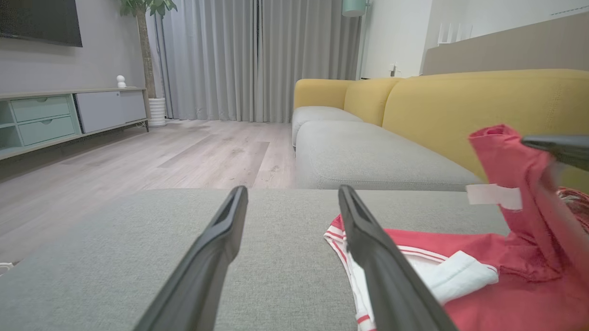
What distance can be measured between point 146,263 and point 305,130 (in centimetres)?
118.1

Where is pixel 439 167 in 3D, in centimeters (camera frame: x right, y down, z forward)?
(45.3, 0.5, 72.6)

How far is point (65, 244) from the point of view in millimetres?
299

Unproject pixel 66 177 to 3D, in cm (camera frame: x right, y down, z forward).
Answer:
(-142.3, 7.1, 137.4)

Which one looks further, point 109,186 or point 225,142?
point 225,142

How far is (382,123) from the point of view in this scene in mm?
1673

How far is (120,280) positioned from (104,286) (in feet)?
0.052

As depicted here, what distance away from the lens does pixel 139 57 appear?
2.947 m

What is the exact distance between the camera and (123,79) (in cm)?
249.7

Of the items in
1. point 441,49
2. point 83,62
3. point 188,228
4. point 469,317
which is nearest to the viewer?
point 469,317

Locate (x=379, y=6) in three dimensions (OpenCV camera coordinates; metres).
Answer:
(0.958, -1.805, 2.653)

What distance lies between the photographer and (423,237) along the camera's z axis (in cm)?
28.8

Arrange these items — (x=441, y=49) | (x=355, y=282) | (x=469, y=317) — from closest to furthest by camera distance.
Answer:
(x=469, y=317)
(x=355, y=282)
(x=441, y=49)

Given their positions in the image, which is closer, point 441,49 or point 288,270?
point 288,270

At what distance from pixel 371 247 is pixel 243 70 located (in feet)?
12.469

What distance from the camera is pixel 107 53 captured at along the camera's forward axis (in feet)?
7.977

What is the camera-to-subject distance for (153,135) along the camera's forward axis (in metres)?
2.518

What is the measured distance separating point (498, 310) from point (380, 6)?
3.182 meters

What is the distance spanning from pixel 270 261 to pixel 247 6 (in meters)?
3.832

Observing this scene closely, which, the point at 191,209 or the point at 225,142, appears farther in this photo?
the point at 225,142

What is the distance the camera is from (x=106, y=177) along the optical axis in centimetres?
140.4

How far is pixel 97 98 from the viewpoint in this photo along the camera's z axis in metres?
1.906

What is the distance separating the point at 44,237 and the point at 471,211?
1360 millimetres
